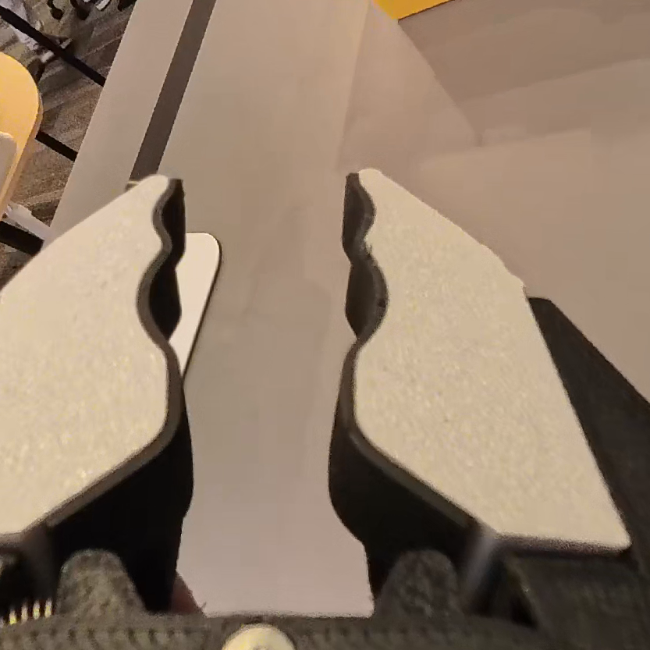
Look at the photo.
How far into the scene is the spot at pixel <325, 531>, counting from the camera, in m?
0.344 meters.
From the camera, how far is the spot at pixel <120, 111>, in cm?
66.2 centimeters.
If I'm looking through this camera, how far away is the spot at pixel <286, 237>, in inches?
16.9 inches.
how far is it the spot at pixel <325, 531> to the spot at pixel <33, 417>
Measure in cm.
28.7 centimeters.
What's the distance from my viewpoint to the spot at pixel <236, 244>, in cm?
46.2 centimeters.
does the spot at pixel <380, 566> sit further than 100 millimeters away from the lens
Yes.
